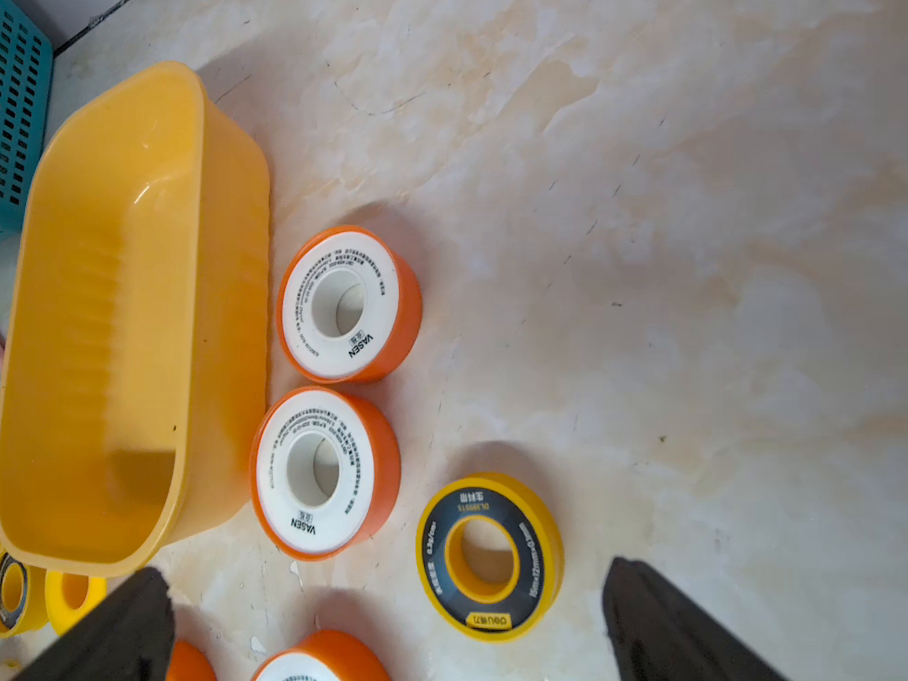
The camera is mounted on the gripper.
Aligning the TCP with the black-and-yellow roll at (537,549) requires a shift to the right.
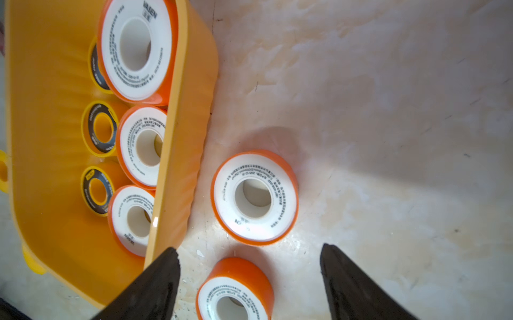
Aligning the TCP with the storage box at (188,124) requires a shift to the left.
